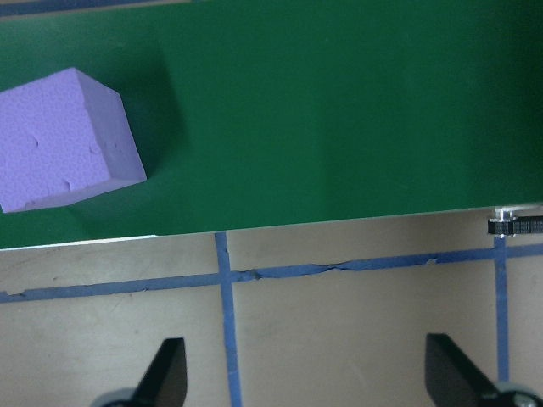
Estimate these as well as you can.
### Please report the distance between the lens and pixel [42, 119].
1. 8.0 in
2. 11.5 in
1

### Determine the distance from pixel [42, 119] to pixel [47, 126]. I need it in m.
0.004 m

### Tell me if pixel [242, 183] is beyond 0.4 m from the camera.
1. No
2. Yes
1

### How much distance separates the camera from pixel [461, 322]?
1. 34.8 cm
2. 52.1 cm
1

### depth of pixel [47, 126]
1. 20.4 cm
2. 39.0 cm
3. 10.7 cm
1

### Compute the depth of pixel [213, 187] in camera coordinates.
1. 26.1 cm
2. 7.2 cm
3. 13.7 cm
1

